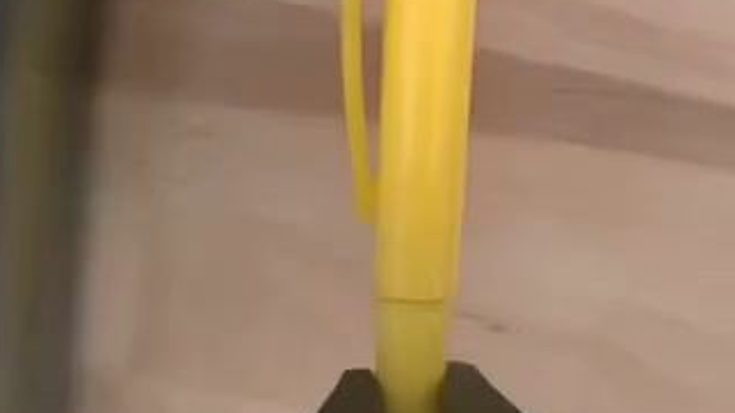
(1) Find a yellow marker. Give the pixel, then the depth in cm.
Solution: (416, 110), 9.4 centimeters
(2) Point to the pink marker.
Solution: The camera can't see the pink marker from here.
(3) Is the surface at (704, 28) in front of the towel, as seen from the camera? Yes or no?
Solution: I can't see the towel here.
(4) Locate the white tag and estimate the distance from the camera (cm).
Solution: This photo doesn't show any white tag.
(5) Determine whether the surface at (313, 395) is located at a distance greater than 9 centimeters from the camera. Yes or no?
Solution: Yes.
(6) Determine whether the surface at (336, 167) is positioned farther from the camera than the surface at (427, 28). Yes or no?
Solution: Yes.
